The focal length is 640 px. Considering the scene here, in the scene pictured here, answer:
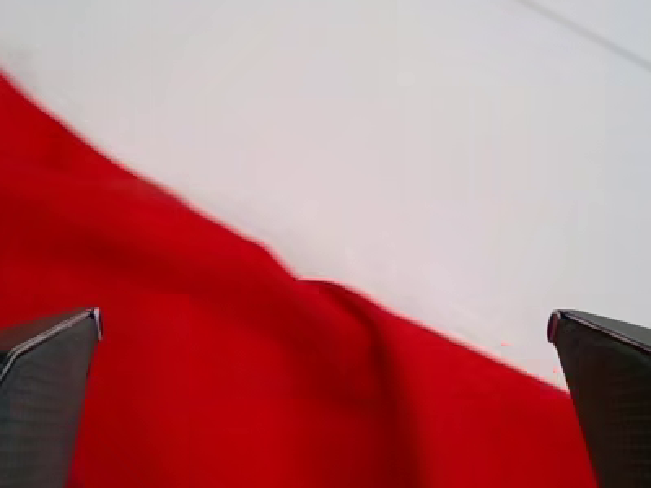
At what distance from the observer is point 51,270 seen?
0.541ft

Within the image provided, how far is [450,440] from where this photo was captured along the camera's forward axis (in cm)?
13.9

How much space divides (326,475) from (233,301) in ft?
0.168

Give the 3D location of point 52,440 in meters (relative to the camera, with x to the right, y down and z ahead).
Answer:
(-0.036, 0.026, 0.080)

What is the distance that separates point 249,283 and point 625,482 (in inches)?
4.10

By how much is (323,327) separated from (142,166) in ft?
0.291

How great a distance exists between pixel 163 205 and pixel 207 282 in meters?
0.031

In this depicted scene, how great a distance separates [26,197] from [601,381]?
0.152 meters

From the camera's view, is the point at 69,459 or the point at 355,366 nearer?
the point at 69,459

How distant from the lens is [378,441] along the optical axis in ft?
0.459

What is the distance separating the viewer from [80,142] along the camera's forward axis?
20.5 cm

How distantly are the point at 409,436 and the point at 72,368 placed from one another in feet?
0.250

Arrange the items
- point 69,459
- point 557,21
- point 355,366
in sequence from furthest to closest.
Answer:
point 557,21 → point 355,366 → point 69,459

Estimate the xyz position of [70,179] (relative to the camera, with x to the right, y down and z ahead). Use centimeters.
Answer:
(-7.5, -1.9, 18.4)

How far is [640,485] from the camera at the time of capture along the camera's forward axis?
3.06 inches

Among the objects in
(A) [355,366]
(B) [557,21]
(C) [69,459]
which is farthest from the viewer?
(B) [557,21]

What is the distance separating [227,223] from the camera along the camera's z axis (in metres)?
0.190

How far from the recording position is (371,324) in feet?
0.523

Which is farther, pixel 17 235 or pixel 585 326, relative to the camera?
pixel 17 235

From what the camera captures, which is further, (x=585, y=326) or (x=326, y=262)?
(x=326, y=262)

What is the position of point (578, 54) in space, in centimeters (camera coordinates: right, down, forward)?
(10.7, -8.0, 27.5)

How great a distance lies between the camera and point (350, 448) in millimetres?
140

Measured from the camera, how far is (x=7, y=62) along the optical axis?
23.3 centimetres
